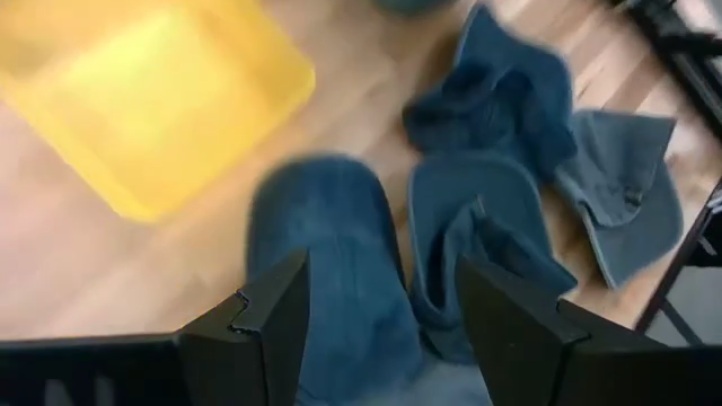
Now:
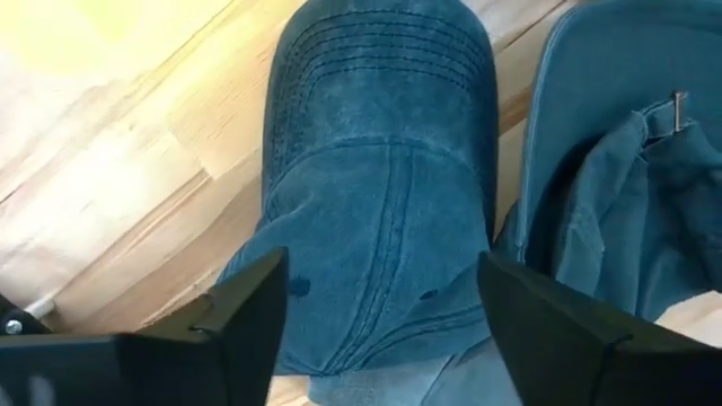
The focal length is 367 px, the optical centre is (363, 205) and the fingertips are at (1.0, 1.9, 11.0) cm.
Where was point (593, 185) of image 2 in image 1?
[453, 249]
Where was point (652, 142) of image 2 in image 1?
[476, 222]
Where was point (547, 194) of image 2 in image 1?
[430, 258]
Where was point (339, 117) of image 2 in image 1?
[303, 228]
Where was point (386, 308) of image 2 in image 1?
[359, 331]
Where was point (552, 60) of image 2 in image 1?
[412, 186]
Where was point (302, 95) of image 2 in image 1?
[277, 220]
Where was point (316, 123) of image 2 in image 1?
[288, 233]
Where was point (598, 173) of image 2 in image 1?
[454, 242]
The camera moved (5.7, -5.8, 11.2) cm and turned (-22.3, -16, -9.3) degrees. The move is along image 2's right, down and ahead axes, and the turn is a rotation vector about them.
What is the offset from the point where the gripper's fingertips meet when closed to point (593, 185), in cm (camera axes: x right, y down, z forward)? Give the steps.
Match in image 1: (453, 249)
Lens distortion: small
Corrected for the turn = (453, 249) rotated by (22.3, 16, 9.3) degrees = (580, 125)
Shift in y = 125 - 185 = -60 px
Pixels from centre = 125 - 205 = -80 px
Depth = (focal length × move down - pixels from centre × move ahead) / shift = (367 × (-5.8) - (-80) × 11.2) / (-60) = (-2128.6 - (-896)) / (-60) = -1232.6 / (-60) = 20.5 cm
Right of the camera ≈ 13.0 cm
Down from the camera ≈ -1.2 cm
Offset = (right, down, depth) - fingertips = (13.0, -1.2, 20.5) - (1.0, 1.9, 11.0) = (12.0, -3.1, 9.5) cm
Would the fingertips close on that exact spot? no
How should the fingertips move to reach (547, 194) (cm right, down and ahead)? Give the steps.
Match in image 1: (430, 258)
Lens distortion: small
Corrected for the turn = (430, 258) rotated by (22.3, 16, 9.3) degrees = (549, 131)
Shift in y = 131 - 194 = -63 px
Pixels from centre = 131 - 205 = -74 px
Depth = (focal length × move down - pixels from centre × move ahead) / shift = (367 × (-5.8) - (-74) × 11.2) / (-63) = (-2128.6 - (-828.8)) / (-63) = -1299.8 / (-63) = 20.6 cm
Right of the camera = (x - centre x) × depth / focal length = (547 - 363) × 20.6 / 367 = 10.3 cm
Down from the camera = (y - centre y) × depth / focal length = (194 - 205) × 20.6 / 367 = -0.6 cm
Offset = (right, down, depth) - fingertips = (10.3, -0.6, 20.6) - (1.0, 1.9, 11.0) = (9.3, -2.5, 9.6) cm
Would the fingertips close on that exact spot? no
